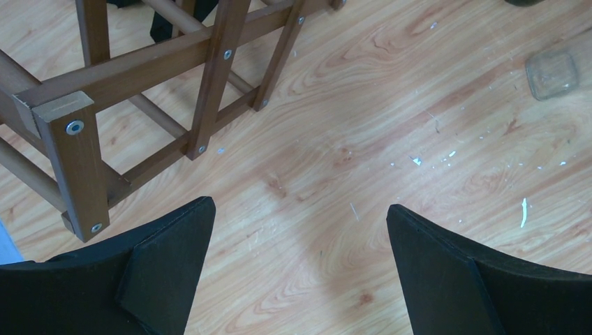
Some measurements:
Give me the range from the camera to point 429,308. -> 100 millimetres
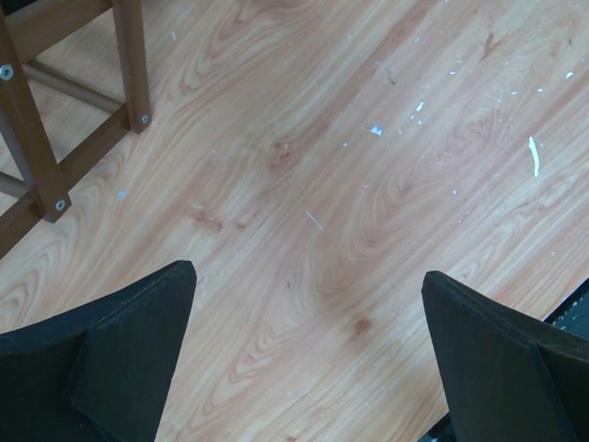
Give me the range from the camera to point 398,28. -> 328 millimetres
